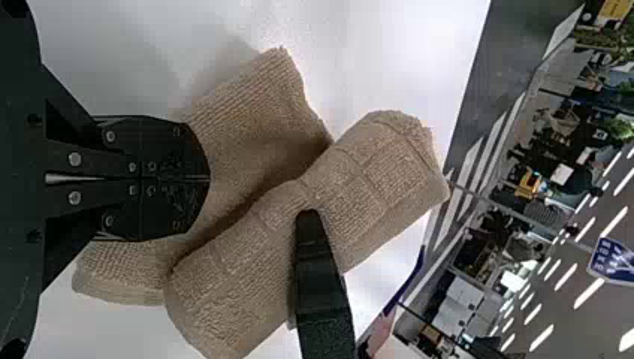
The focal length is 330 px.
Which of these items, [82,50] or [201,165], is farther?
[201,165]

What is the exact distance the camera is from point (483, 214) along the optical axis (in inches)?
296.84

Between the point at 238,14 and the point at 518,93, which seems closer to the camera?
the point at 238,14

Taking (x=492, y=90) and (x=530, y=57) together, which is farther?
(x=530, y=57)

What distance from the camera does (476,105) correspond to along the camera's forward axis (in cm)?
355.2

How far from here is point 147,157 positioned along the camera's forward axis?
0.14 metres

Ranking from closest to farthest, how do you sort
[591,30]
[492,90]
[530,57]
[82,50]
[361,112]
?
[82,50]
[361,112]
[492,90]
[530,57]
[591,30]

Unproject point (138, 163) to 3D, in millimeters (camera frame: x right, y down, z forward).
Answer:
(-76, -6, 137)

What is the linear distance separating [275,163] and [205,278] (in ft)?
0.30

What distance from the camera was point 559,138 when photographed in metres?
6.55

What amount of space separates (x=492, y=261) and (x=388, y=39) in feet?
27.36

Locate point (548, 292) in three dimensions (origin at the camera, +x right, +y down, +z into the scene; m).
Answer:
(4.517, 2.240, 6.272)

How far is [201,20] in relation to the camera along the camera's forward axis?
6.45 inches

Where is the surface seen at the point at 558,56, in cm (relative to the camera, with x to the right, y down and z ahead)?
(456.9, -231.2, 606.8)

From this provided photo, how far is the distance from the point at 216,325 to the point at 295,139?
5.27 inches

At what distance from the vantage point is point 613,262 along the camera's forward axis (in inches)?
102.94

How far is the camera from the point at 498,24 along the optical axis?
2.99 metres

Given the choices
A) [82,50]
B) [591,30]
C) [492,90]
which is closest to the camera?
[82,50]

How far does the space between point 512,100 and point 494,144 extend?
0.74 m

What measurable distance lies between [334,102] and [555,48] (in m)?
7.18

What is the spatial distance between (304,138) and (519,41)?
14.831ft

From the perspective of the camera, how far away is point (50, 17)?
4.84 inches

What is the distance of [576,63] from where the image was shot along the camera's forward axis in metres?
6.85
